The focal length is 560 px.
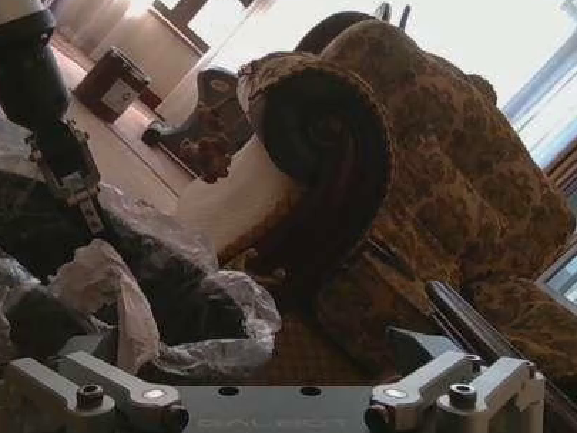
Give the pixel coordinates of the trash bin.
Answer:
(20, 279)

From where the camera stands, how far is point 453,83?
5.484 feet

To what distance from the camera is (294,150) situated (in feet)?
3.36

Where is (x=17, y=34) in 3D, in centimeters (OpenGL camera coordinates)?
(-17.4, 11.7, -34.1)

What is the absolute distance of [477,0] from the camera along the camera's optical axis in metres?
3.50

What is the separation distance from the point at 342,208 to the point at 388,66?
2.295 ft

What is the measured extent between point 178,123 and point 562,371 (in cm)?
263.3

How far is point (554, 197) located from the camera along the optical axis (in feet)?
5.90

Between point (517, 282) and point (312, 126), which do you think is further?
point (517, 282)

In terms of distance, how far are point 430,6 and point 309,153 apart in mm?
2828

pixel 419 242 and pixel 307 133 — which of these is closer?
pixel 307 133

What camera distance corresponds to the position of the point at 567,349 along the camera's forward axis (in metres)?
1.37

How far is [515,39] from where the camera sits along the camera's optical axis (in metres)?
3.60

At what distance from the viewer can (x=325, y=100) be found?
988 mm

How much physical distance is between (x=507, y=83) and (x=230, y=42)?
177.5 centimetres

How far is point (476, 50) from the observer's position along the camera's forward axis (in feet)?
11.77

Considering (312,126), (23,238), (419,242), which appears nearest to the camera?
(23,238)

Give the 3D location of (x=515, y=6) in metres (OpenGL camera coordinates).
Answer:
(1.375, 1.286, -3.537)
